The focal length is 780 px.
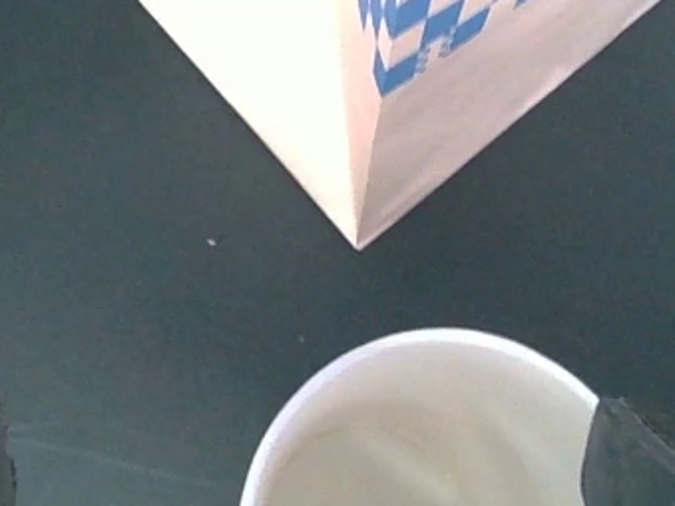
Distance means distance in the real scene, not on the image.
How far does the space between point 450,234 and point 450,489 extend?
8.9cm

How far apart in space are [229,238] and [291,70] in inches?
2.52

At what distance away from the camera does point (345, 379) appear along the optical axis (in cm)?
17.6

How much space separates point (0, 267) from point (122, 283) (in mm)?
43

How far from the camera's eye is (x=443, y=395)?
21.2cm

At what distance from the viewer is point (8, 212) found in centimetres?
27.1

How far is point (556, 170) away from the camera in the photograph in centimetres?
30.9

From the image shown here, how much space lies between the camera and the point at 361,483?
0.262 m

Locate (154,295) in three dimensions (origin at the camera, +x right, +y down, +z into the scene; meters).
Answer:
(-0.064, 0.015, 0.272)

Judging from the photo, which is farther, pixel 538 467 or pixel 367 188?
pixel 367 188

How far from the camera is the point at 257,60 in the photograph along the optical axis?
27.4 cm

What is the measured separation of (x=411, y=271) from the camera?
0.946 feet

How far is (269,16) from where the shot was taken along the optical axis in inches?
10.28

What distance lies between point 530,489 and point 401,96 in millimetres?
107

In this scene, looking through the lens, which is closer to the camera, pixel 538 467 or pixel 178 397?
pixel 538 467

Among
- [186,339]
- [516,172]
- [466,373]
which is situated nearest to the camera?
[466,373]

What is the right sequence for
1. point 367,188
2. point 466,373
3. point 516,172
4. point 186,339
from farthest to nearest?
point 516,172
point 186,339
point 367,188
point 466,373

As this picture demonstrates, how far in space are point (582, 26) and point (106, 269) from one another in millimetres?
187

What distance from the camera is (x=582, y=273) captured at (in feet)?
0.978

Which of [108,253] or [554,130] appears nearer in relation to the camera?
[108,253]

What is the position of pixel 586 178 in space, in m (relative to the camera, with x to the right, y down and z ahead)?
(0.096, -0.030, 0.310)

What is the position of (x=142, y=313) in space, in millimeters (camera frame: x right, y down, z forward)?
(-68, 21, 270)

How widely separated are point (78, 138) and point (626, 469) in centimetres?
24.1
